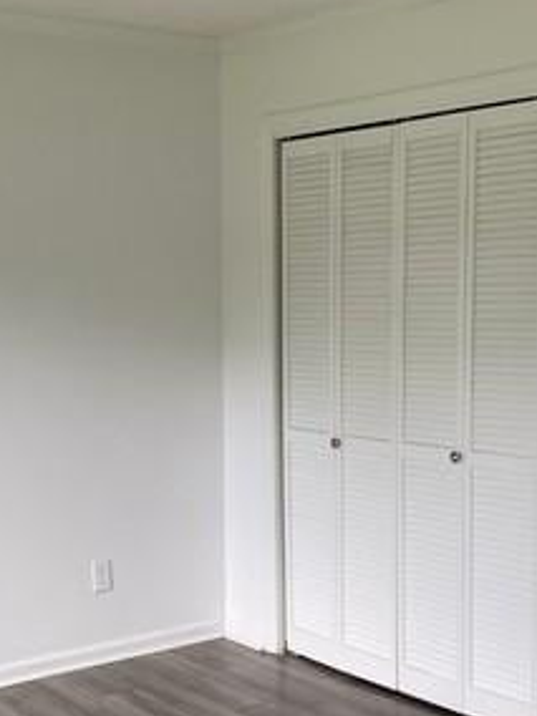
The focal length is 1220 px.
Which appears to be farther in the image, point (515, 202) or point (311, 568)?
point (311, 568)

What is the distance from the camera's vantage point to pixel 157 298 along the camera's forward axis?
4776 mm

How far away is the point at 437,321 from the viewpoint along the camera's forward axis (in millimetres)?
4192

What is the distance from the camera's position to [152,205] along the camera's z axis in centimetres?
475

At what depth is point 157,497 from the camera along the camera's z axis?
4.81 meters

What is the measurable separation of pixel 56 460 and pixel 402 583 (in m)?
1.33

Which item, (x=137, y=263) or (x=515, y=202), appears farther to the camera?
(x=137, y=263)

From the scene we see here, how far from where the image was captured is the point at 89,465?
15.1 ft

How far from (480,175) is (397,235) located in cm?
40

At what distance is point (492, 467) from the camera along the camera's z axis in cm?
402

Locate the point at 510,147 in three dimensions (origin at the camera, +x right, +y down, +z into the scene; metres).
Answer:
(0.74, -0.65, 3.95)

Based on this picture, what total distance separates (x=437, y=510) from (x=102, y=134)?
185 cm

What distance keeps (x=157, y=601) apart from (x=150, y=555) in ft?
0.64

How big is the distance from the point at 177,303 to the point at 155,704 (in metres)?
1.55

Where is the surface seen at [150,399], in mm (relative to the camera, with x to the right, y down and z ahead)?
(-464, 163, 4765)

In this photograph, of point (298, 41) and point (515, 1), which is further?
point (298, 41)

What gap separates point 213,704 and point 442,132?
2101 mm

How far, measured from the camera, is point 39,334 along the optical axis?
4.44m

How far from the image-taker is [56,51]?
14.7 ft

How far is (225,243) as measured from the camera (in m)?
4.95

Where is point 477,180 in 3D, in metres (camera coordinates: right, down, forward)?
(0.66, -0.56, 4.04)
